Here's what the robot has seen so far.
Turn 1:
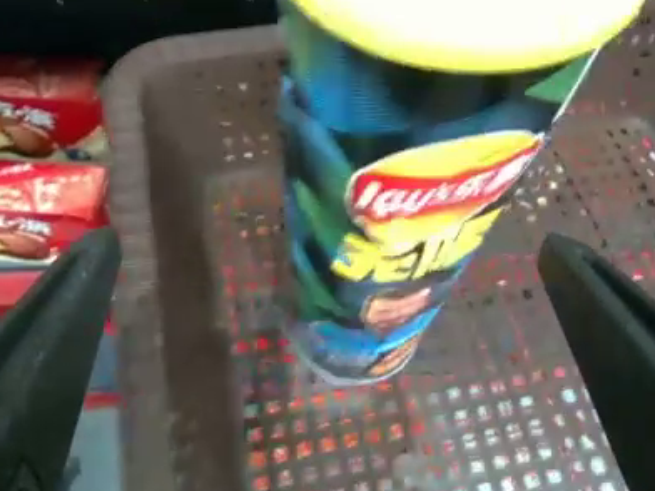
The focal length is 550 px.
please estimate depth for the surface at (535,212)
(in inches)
13.9
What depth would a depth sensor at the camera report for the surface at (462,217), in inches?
5.6
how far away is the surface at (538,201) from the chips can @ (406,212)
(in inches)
9.8
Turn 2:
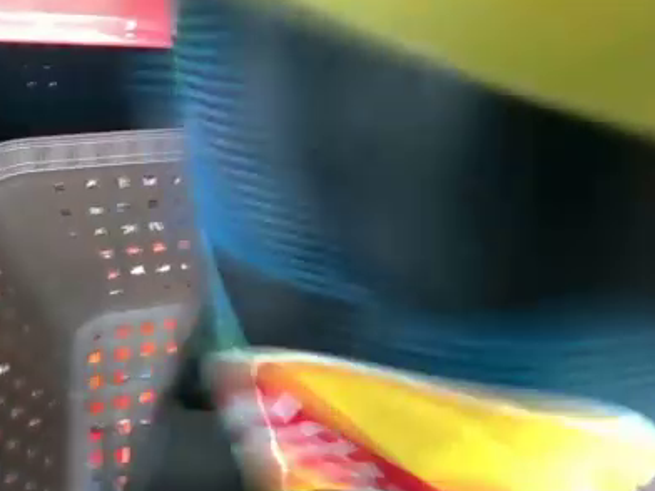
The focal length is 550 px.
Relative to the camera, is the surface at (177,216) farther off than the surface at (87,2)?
Yes
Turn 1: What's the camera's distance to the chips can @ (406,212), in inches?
5.4
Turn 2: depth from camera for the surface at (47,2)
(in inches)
7.9
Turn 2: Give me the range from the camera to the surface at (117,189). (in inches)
8.5
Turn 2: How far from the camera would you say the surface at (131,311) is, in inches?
10.0
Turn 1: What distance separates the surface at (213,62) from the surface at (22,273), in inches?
16.8
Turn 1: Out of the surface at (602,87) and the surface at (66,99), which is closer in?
surface at (602,87)
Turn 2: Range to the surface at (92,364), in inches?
9.3
